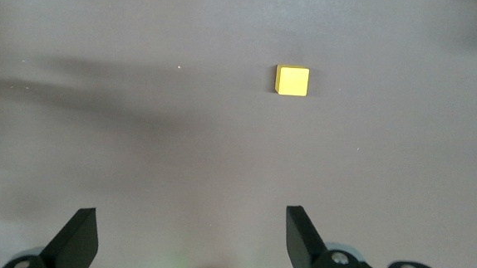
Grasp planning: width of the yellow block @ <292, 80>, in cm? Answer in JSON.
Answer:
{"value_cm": 5.7}
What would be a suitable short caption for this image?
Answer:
A robot gripper open above a grey surface with a yellow block.
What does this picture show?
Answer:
A small yellow block sits on a plain grey surface, with two black gripper fingers visible at the bottom edge.
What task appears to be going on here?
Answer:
The open gripper seems to be getting ready to pick up the yellow block.
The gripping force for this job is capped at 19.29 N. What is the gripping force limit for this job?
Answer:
19.29 N
